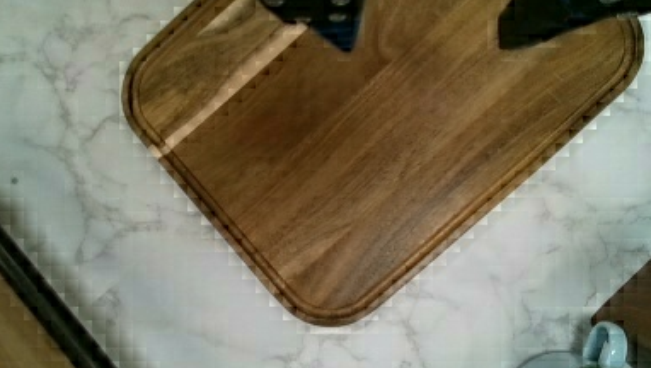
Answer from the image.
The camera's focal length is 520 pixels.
- How far away from the viewer does the dark walnut cutting board @ <382, 150> sit (millimeters)? Number only.
= 453
- At what distance from the camera does the point at <48, 51> appear (millimeters)? Number only.
= 497
- Camera distance of the point at <190, 270> (millimeters)? Number only.
= 472
- Based on this photo, what's the distance between the point at <190, 270> and the dark walnut cutting board @ <382, 150> (millimeters)? Number only.
= 202
- Estimate depth: the point at <259, 111>. (in millimeters) Number only.
= 466
- If you measured straight from the point at <232, 225> to the point at <48, 51> with a ruler, what would you get (millimeters)? Number only.
= 245
- How far into the scene is the point at <599, 208>, counting from the camera (millimeters)? Number only.
= 450
- Tell me how far into the scene the point at <145, 312> sits, measured from the camera. (in millimeters) Number only.
= 473
